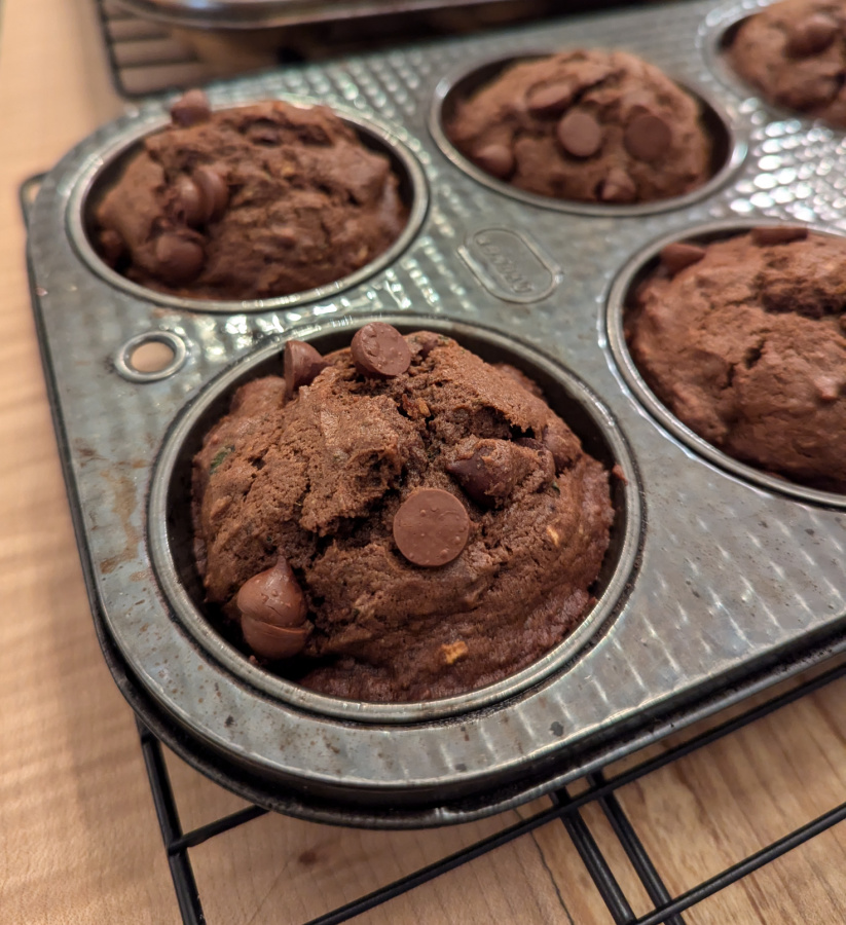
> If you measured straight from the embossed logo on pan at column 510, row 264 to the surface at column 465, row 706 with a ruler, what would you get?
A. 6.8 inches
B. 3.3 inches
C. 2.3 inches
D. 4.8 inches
B
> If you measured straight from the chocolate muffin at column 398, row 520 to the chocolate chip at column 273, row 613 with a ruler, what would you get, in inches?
0.8 inches.
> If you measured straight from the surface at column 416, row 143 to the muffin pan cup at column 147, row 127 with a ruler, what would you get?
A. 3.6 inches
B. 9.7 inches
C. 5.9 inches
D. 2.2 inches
D
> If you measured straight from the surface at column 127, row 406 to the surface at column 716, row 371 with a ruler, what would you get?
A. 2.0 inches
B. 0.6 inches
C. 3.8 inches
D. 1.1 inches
C
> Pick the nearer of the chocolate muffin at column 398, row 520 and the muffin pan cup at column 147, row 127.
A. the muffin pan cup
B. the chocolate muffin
B
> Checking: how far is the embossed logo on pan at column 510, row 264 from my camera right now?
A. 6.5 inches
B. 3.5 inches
A
